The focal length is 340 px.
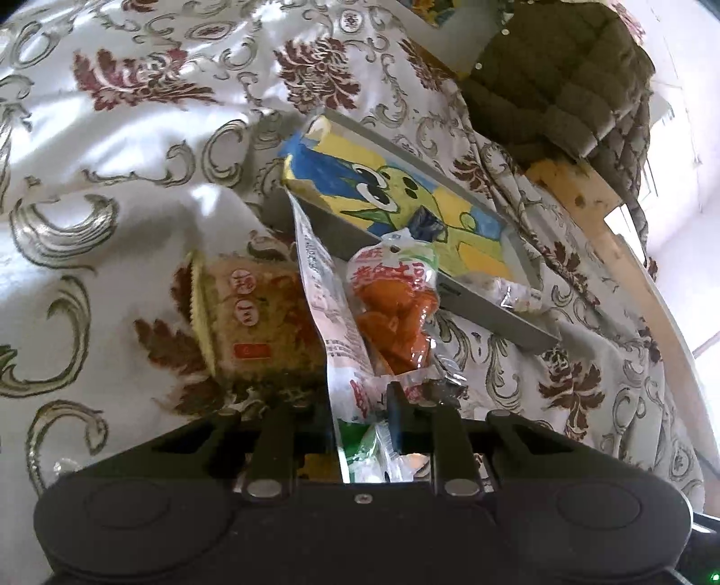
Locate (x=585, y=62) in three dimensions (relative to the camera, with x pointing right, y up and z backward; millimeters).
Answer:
(550, 617, -522)

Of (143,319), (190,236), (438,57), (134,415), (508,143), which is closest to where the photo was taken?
(134,415)

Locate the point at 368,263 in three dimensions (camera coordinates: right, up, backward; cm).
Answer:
(0.3, 3.3, -24.1)

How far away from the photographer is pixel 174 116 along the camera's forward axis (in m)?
0.199

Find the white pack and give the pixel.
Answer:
[324, 305]

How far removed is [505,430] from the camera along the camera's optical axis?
0.259 ft

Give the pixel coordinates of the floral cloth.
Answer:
(135,189)

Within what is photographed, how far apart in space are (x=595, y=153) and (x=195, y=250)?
911mm

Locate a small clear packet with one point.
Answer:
(517, 293)

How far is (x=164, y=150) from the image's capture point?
0.201 m

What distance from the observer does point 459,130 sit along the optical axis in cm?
66.5

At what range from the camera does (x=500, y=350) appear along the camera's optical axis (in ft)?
1.072

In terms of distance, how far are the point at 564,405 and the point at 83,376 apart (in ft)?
1.349

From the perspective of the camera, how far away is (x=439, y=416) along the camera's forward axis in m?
0.094

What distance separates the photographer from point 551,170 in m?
0.669

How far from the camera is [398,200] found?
0.409 m

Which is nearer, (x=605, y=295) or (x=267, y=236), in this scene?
(x=267, y=236)

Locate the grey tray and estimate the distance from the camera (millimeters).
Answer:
[489,315], 316 millimeters

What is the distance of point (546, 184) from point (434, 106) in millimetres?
322

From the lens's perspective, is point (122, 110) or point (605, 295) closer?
point (122, 110)

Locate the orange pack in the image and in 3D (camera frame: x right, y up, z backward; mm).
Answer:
[395, 311], at (21, 0, -232)

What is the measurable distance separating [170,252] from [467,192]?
45.4cm

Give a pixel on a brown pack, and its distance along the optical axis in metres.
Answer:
(257, 315), 0.174 metres
